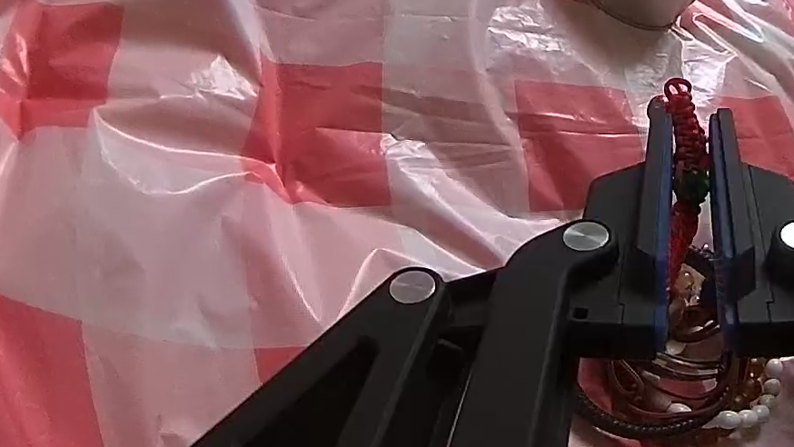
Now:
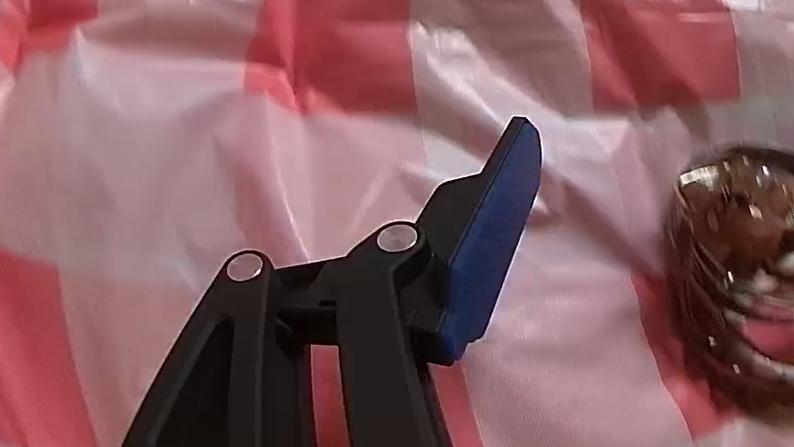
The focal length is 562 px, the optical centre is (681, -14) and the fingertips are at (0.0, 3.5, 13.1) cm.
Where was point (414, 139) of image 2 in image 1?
[391, 230]
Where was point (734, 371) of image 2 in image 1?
[654, 417]
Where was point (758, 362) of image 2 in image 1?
[673, 409]
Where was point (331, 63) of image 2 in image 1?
[315, 161]
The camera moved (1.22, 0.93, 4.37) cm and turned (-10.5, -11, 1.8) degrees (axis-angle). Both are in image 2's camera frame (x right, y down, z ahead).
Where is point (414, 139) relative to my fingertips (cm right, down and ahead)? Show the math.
Same point in image 1: (391, 230)
Lens distortion: too large to triangulate
Depth by eye ≈ 13.6 cm
Right of the camera ≈ -7.2 cm
Down from the camera ≈ 4.2 cm
Offset = (right, down, depth) - fingertips = (-7.2, 4.2, 13.6) - (0.0, 3.5, 13.1) = (-7.2, 0.7, 0.5) cm
Between the fingers? no
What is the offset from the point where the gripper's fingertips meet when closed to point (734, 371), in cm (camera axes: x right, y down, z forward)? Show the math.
Same point in image 1: (654, 417)
Lens distortion: too large to triangulate
Depth by eye ≈ 13.7 cm
Right of the camera ≈ 1.6 cm
Down from the camera ≈ 11.4 cm
Offset = (right, down, depth) - fingertips = (1.6, 11.4, 13.7) - (0.0, 3.5, 13.1) = (1.6, 7.9, 0.6) cm
Between the fingers? no
